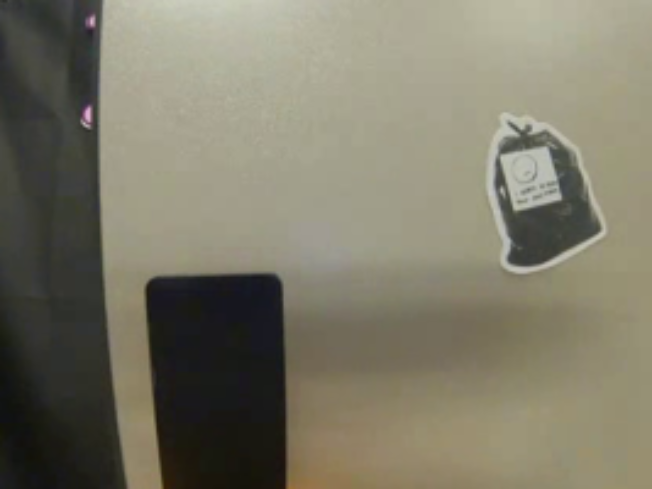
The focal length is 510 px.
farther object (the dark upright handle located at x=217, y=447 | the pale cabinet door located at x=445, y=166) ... the pale cabinet door
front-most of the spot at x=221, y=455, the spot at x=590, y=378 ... the spot at x=221, y=455
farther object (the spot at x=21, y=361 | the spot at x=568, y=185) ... the spot at x=21, y=361
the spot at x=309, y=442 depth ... 15.0 cm
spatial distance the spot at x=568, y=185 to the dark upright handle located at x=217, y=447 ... 13.9 cm
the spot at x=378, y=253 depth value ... 15.2 cm
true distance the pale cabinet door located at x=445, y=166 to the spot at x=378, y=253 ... 3.7 cm
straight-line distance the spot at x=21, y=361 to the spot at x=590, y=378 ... 94.2 cm
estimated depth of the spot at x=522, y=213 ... 15.4 cm
